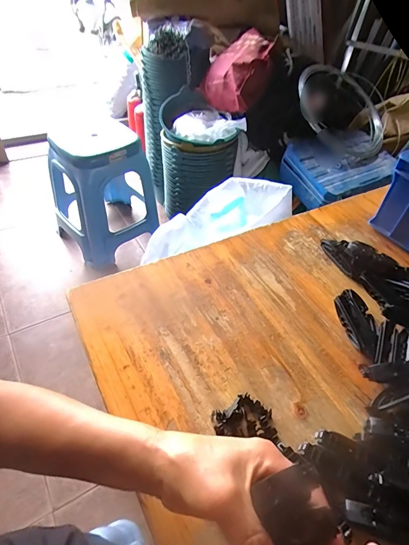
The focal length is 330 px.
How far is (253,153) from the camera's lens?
1425 millimetres

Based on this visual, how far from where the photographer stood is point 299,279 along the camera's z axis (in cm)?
47.1

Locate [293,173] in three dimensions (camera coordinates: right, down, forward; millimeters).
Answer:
(337, -376, 1270)

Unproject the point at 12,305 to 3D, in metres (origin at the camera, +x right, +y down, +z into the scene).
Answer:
(-0.778, 0.136, 1.353)

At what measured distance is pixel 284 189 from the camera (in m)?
0.699

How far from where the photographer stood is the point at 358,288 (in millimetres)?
466

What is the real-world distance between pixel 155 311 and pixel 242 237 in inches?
7.69

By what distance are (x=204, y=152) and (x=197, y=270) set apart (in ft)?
3.074

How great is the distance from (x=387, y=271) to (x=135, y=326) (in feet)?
1.138

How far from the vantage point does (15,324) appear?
1288 mm

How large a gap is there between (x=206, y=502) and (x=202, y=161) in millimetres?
1254

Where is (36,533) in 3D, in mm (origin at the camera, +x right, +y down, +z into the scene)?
(-193, 300, 383)

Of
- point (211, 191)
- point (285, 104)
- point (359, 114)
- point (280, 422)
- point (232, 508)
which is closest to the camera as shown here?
point (232, 508)

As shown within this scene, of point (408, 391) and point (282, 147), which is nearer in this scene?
point (408, 391)

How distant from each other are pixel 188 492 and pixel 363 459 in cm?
17.9

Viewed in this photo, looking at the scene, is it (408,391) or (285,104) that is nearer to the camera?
(408,391)

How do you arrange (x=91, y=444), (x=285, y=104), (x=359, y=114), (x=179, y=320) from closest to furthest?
1. (x=91, y=444)
2. (x=179, y=320)
3. (x=285, y=104)
4. (x=359, y=114)

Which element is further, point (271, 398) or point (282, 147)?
point (282, 147)

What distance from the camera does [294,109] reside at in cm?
135.9

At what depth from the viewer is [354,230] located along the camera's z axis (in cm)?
56.1

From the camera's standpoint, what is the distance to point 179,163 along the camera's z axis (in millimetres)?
1310

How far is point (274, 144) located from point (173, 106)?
1.467 feet

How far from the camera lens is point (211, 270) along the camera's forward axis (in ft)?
1.553
